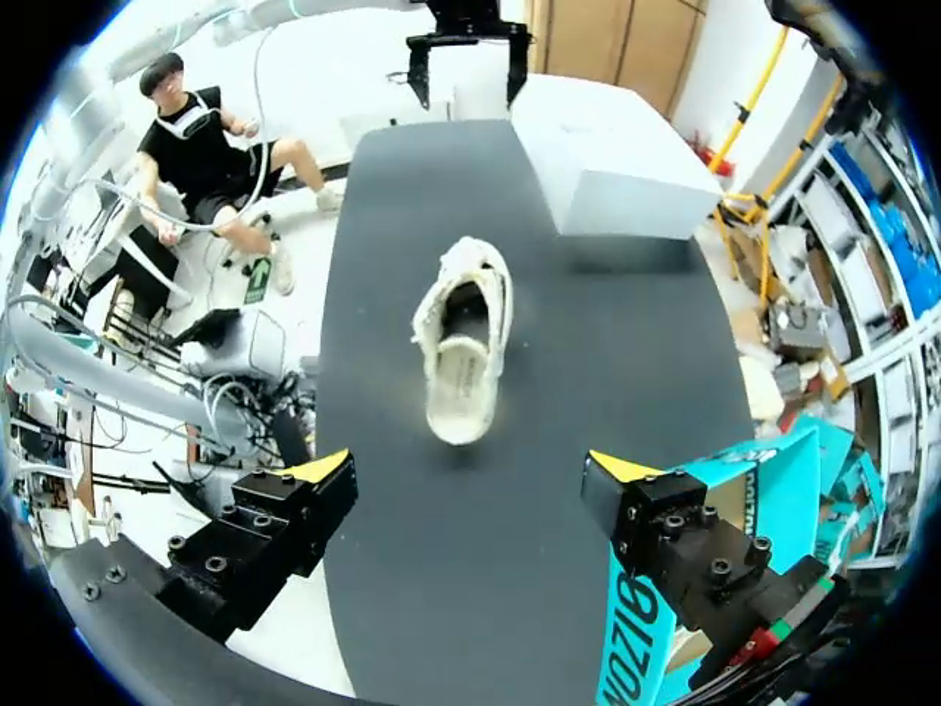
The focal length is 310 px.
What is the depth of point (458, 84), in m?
1.059
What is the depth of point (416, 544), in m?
0.316
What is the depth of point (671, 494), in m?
0.064
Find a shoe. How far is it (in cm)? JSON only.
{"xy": [462, 322], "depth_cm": 41.4}
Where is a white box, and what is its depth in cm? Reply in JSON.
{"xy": [577, 153], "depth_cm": 34.2}
